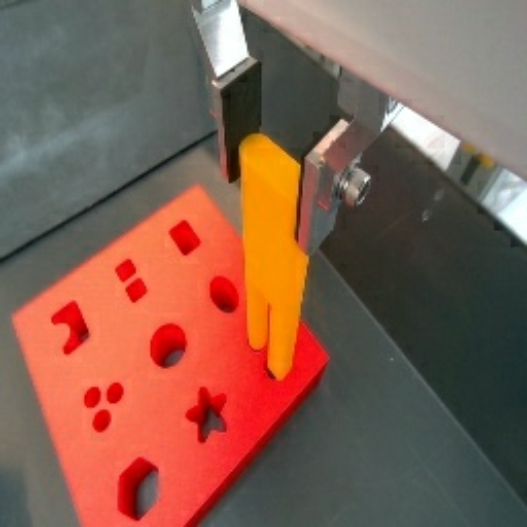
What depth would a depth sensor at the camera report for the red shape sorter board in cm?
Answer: ~29.4 cm
